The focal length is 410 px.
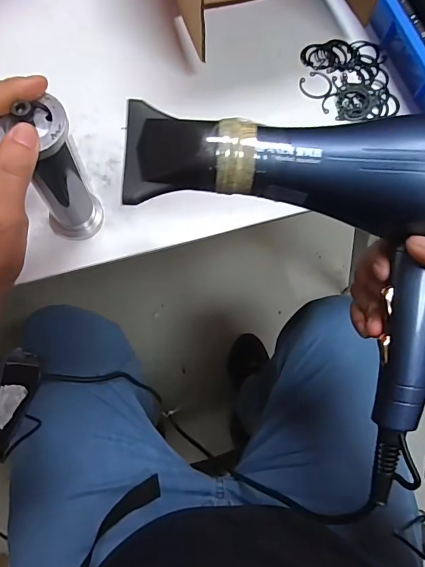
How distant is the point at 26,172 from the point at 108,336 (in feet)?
1.355

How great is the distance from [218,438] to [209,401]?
0.109 metres

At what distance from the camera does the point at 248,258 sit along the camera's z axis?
3.731 feet

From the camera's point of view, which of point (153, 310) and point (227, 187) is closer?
point (227, 187)

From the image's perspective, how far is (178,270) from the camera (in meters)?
1.105

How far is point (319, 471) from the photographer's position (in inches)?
18.27

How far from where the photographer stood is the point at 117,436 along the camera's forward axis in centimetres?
50.9

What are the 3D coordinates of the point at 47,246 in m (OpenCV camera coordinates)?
(-0.151, -0.034, 0.369)

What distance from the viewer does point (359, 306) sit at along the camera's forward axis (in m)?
0.314

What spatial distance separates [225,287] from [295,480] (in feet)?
2.249

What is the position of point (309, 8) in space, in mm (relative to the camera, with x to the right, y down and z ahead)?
(113, -321, 473)

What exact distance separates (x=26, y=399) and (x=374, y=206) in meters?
0.273

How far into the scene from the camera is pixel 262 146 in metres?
0.253

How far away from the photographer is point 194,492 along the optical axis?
47.6 cm

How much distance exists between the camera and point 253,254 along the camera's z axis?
3.742 ft

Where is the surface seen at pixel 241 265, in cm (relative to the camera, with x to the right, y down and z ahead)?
(7.9, -5.1, 113.5)

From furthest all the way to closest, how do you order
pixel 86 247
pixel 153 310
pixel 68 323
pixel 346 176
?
pixel 153 310
pixel 68 323
pixel 86 247
pixel 346 176

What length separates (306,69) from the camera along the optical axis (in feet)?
1.475

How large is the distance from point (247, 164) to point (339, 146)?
6.2 cm

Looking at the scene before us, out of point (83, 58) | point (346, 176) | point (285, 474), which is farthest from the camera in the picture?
point (285, 474)

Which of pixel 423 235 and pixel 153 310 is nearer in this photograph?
pixel 423 235

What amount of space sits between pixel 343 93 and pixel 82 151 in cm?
28.2

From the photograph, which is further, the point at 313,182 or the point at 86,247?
the point at 86,247
